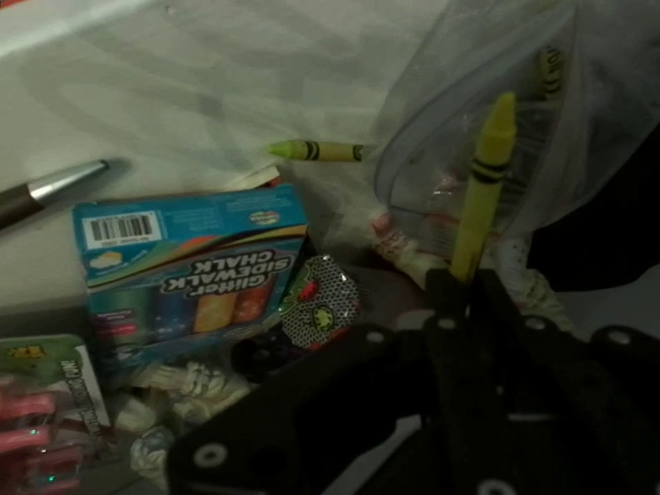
What's the camera depth reading for the lime-yellow paper-wrapped crayon at (x=320, y=150)? 0.226 m
Estimate depth: the spot at pixel (x=9, y=59). 0.147 m
Quick one: depth of the spot at pixel (x=87, y=424)? 0.266 m
How far from the camera would you say the spot at pixel (x=228, y=138) is? 0.203 m
